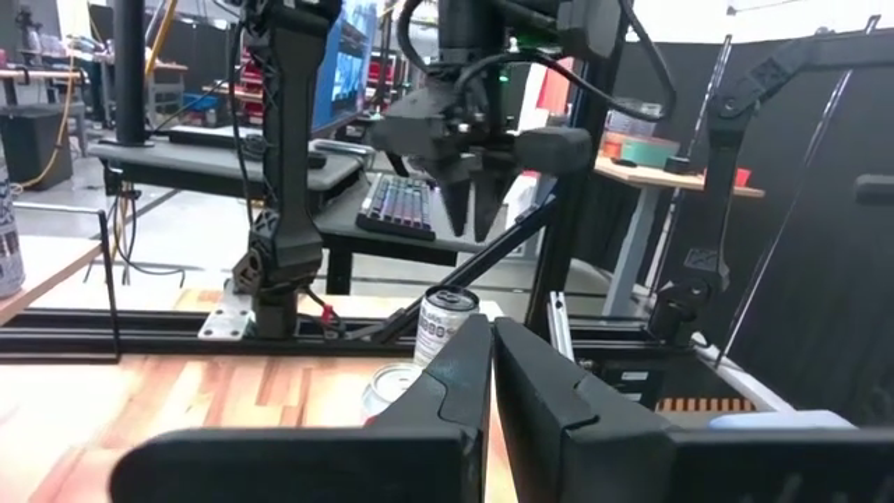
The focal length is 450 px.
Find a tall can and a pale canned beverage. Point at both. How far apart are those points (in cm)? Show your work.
Tall can: pixel (10, 252), depth: about 33.1 cm
Pale canned beverage: pixel (396, 376), depth: about 36.3 cm
Difference across the image: about 29.8 cm
Depth difference = 36.3 - 33.1 = 3.2 cm
Total distance = sqrt(difference across the image^2 + depth difference^2) = sqrt(29.8^2 + 3.2^2) = 30.0 cm
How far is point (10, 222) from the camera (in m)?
0.329
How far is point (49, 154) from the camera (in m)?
3.361
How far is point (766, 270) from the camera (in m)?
2.246
